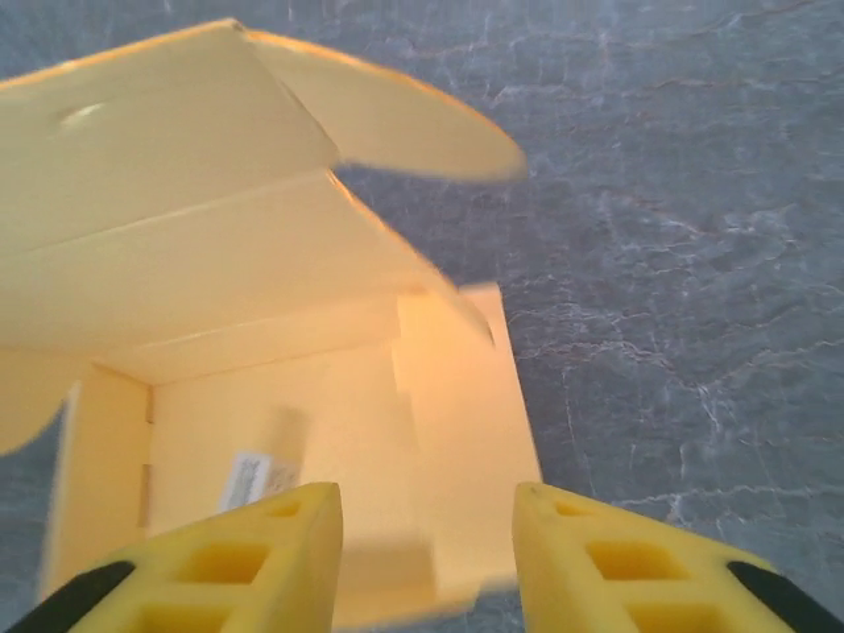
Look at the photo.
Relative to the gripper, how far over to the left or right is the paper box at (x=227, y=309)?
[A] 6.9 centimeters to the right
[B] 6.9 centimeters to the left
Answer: B
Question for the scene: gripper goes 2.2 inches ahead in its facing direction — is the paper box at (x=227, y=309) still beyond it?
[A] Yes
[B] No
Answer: A
